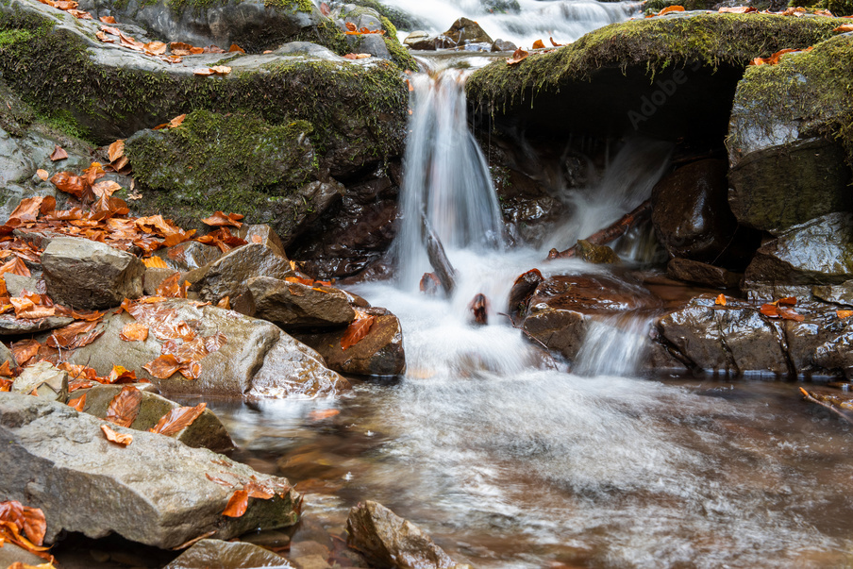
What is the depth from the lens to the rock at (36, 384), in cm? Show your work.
Edges: (13, 382), (67, 395)
Actual size parallel to the image plane ≈ 26.7 cm
Apparent size = √((67 − 13)² + (395 − 382)²) = 56 px
Focal length ≈ 570 px
Distance = focal length × actual size ÷ apparent size = 570 × 26.7 ÷ 56 = 271.8 cm
